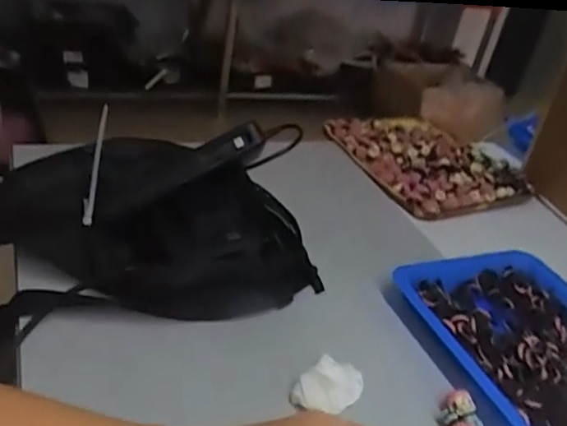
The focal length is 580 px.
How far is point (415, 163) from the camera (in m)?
0.754
